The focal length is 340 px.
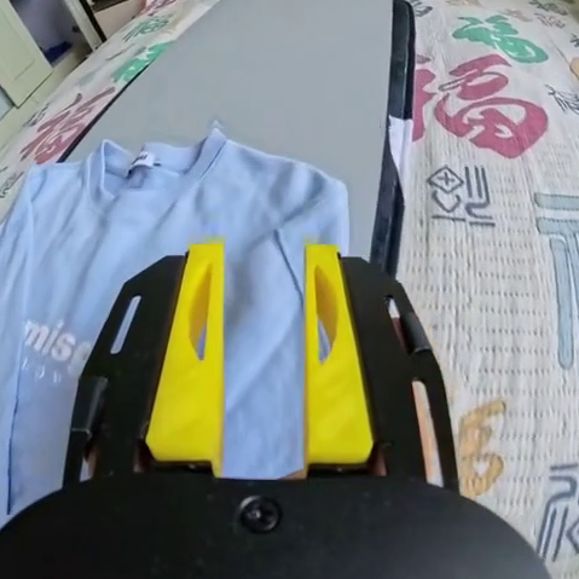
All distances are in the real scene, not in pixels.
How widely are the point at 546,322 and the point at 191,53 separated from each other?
92.5 cm

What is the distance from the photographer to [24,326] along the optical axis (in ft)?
1.319

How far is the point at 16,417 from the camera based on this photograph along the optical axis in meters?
0.329

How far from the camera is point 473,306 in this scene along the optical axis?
0.323 metres

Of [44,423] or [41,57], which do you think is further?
[41,57]

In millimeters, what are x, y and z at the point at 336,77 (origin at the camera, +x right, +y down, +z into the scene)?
(88, -365, 522)

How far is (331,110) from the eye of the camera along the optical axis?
1.564 ft

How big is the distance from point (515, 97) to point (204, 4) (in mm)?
1197

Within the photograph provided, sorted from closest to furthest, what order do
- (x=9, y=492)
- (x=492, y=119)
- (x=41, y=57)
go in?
(x=9, y=492), (x=492, y=119), (x=41, y=57)

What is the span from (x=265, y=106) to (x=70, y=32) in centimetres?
401.6

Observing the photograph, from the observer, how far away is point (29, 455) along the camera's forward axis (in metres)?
0.294

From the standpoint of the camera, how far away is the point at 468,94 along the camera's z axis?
468mm

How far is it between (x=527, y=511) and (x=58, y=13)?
457.0cm

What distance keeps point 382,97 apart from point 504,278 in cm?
33.3

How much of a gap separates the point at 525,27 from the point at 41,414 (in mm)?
1216

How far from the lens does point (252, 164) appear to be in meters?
0.431

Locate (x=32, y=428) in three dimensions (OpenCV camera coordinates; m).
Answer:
(-0.299, 0.172, 0.316)

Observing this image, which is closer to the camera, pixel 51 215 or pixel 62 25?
pixel 51 215

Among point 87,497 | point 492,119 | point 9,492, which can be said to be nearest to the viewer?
point 87,497

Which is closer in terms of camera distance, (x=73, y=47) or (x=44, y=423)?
(x=44, y=423)

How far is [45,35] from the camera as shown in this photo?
243.3 centimetres

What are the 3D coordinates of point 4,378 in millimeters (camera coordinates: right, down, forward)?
(-390, 134, 363)

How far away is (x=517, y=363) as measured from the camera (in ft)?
0.947
